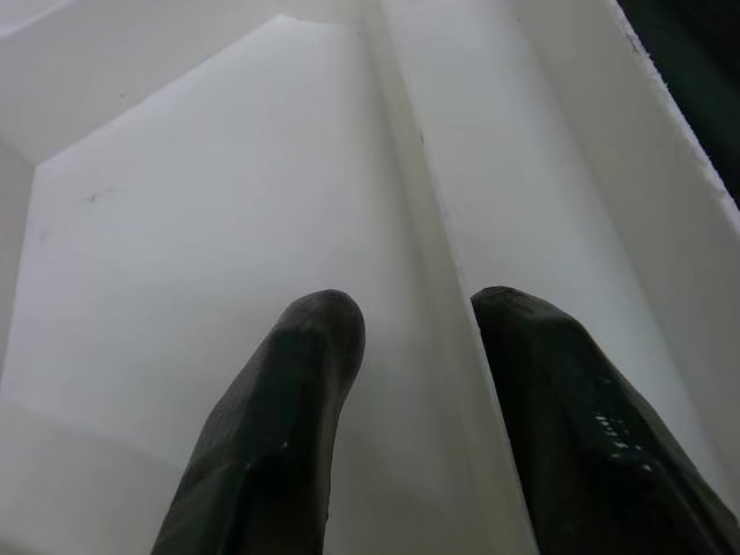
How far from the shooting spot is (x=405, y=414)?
107 mm

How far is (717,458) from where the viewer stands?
100mm

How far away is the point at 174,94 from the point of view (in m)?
0.188

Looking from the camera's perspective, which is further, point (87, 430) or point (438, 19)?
point (438, 19)

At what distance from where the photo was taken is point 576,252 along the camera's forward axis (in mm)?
133

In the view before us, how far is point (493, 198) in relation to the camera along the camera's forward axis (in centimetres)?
14.4

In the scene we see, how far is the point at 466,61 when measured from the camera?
0.171 meters

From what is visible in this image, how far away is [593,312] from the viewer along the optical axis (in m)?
0.124

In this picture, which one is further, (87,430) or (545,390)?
(87,430)

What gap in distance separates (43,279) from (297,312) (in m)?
0.122

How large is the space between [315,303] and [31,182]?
15.1 centimetres

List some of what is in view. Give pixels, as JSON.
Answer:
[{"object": "rib", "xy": [435, 290]}]

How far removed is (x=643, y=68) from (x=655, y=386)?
73 millimetres

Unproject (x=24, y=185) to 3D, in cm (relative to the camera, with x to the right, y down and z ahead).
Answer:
(-12.7, -3.2, 17.4)

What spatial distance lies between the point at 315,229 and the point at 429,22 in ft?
0.305

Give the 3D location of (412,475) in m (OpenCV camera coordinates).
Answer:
(0.008, 0.043, 0.101)

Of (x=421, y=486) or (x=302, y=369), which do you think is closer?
(x=302, y=369)

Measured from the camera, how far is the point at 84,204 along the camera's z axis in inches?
6.73
